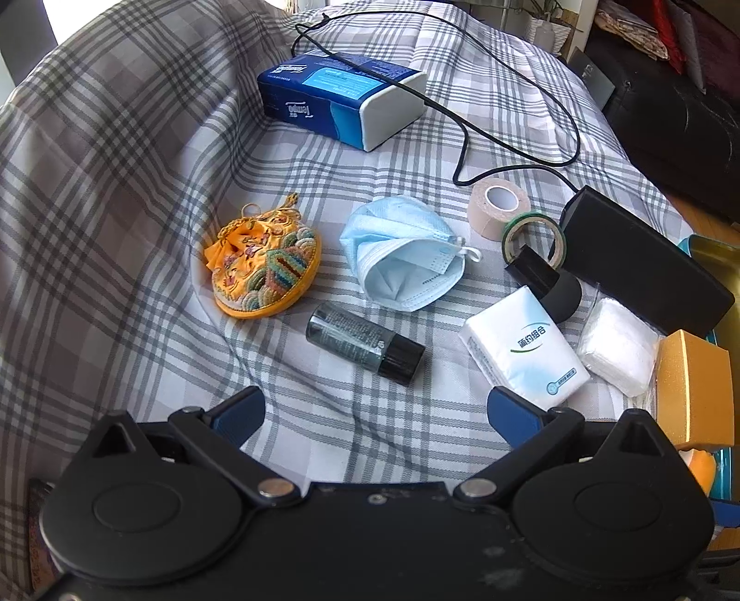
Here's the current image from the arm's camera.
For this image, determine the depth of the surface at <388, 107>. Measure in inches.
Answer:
The surface at <388, 107> sits about 11.2in away.
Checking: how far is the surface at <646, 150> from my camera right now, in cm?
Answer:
I'd say 76.9cm.
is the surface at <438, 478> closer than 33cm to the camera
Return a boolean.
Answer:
True
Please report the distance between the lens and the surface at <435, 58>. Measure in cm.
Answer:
Somewhere near 39.6cm.
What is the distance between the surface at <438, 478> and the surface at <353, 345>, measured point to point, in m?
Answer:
Estimated: 0.094m.
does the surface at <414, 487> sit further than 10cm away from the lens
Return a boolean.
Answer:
False
